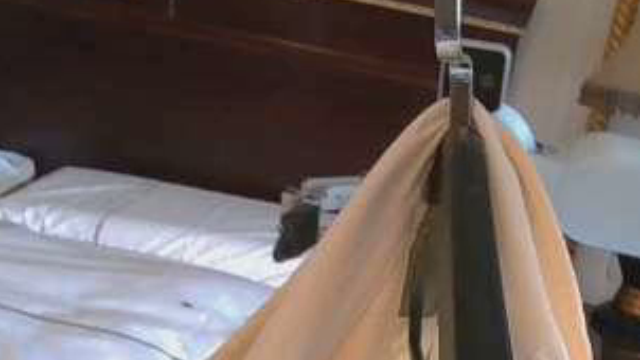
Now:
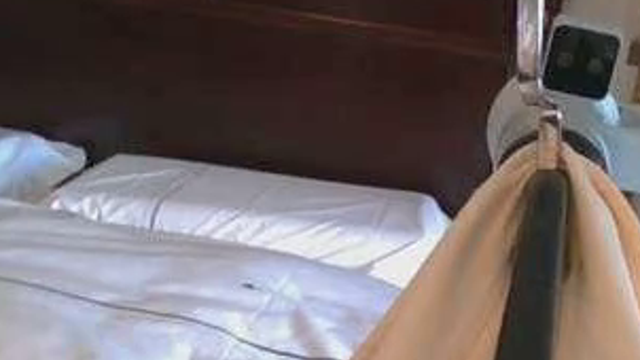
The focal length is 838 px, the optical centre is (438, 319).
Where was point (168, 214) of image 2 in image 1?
[113, 230]
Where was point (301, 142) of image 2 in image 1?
[255, 164]
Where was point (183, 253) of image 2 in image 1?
[122, 268]
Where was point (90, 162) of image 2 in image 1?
[37, 173]
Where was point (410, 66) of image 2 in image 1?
[366, 95]
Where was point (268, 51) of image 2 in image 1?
[225, 72]
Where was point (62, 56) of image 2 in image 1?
[16, 65]
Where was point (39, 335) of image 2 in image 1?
out of view
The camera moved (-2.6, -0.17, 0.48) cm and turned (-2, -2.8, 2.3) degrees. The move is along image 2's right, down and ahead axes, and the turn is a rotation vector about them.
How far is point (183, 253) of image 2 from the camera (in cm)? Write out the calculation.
In image 1: (122, 268)
Lens distortion: small
With the camera's turn undone = (122, 268) rotated by (2, 2.8, -2.3) degrees = (165, 251)
Shift in x = 165 - 183 = -18 px
Pixels from centre = 165 - 438 = -273 px
Depth = (focal length · move right - pixels from centre · move ahead) / shift = (838 · (-2.6) - (-273) · 0.48) / (-18) = (-2178.8 - (-131.04)) / (-18) = -2047.76 / (-18) = 113.8 cm
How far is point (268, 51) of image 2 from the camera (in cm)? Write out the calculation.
In image 1: (225, 72)
Lens distortion: small
With the camera's turn undone = (225, 72) rotated by (2, 2.8, -2.3) degrees = (256, 51)
Shift in x = 256 - 268 = -12 px
Pixels from centre = 256 - 438 = -182 px
Depth = (focal length · move right - pixels from centre · move ahead) / shift = (838 · (-2.6) - (-182) · 0.48) / (-12) = (-2178.8 - (-87.36)) / (-12) = -2091.44 / (-12) = 174.3 cm
